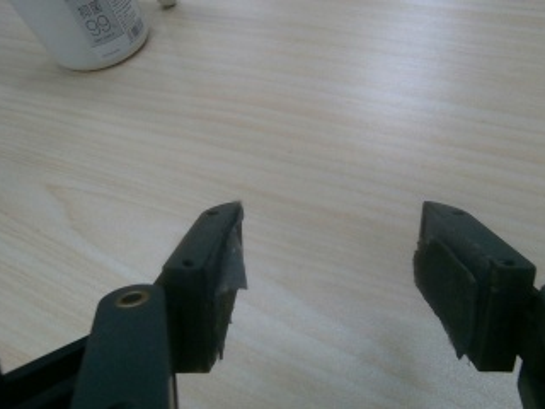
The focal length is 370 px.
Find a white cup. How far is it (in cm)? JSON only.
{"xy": [91, 31], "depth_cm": 23.0}
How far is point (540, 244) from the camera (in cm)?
14.8
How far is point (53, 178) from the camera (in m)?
0.197
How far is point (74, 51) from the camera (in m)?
0.244
